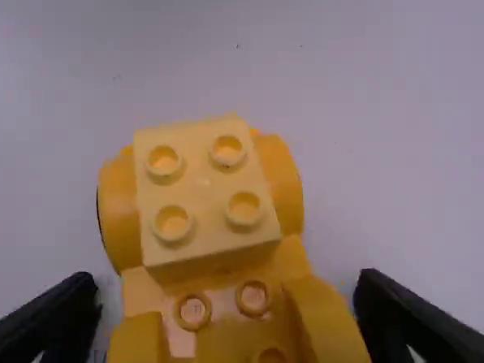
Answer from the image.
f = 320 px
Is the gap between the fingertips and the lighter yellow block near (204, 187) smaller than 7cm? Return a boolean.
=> true
